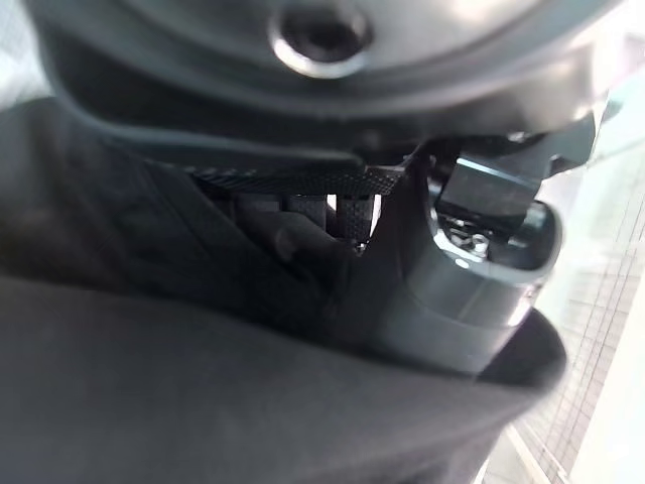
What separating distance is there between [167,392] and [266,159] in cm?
6.1

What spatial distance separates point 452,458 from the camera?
0.07 metres

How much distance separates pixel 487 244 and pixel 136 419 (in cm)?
8.7

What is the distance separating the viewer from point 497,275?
0.197 feet

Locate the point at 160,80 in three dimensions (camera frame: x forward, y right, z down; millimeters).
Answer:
(48, -27, -28)

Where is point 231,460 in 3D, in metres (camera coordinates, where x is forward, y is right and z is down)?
(0.067, -0.023, 0.044)

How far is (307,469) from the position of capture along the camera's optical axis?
6.7cm

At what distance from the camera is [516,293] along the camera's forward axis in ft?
0.20

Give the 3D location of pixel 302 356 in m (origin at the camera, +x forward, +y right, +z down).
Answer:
(0.083, -0.009, 0.027)

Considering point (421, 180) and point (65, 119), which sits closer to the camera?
point (421, 180)

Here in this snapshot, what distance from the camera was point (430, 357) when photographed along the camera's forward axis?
7.4 centimetres

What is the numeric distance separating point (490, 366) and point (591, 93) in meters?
0.07

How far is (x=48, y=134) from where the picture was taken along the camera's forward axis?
12.4 centimetres

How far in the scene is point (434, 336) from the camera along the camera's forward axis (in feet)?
0.23

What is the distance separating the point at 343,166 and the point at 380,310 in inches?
1.39

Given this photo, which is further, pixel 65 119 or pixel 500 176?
pixel 65 119

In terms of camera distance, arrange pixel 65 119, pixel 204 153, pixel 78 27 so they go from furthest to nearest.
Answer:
pixel 65 119 > pixel 204 153 > pixel 78 27

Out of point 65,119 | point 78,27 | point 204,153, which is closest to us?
point 78,27

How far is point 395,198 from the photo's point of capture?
7.4 cm

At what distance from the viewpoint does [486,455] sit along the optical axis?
84 millimetres

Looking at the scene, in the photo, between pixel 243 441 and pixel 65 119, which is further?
pixel 65 119
